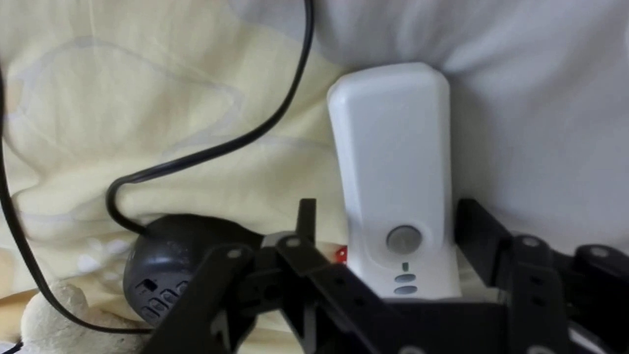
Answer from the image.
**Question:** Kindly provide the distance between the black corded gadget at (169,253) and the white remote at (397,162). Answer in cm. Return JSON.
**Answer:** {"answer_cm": 12.9}

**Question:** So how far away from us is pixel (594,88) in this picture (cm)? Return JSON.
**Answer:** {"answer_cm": 13.3}

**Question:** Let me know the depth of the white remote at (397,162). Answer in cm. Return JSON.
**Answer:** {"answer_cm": 14.4}

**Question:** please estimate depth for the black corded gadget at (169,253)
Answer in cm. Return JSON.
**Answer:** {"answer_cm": 19.2}

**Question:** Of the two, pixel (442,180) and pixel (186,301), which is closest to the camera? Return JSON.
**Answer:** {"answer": "pixel (186,301)"}

